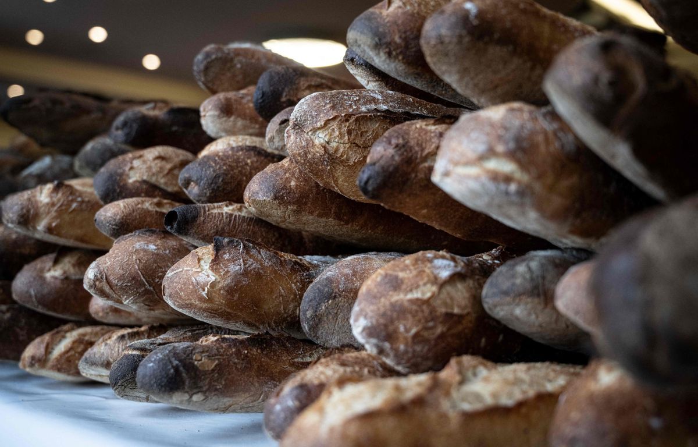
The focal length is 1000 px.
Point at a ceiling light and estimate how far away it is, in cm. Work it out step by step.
Position in the image: (308, 51)
Edge pixels: (262, 44), (343, 55)
Size in pixels = sqrt((343 - 262)**2 + (55 - 44)**2) = 82 px
True size ~ 35.0 cm
Depth = focal length * true size / size in pixels = 1000 * 35.0 / 82 = 426.8 cm
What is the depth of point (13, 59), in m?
4.310
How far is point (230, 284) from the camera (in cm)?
233.7
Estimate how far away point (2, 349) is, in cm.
305.3
